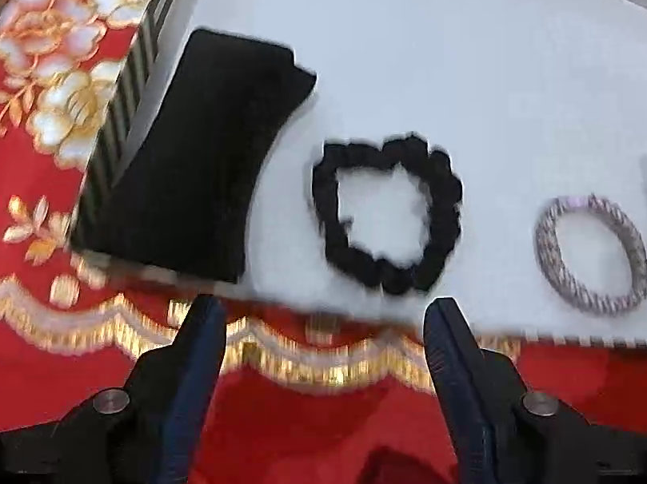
| the black scrunchie at 429,166 - width | 5.4 centimeters |
| the black scrunchie at 429,166 depth value | 19.3 centimeters |
| the black cloth at 175,209 / the black scrunchie at 429,166 distance | 9.9 centimeters |
| depth reading for the black cloth at 175,209 | 15.0 centimeters |
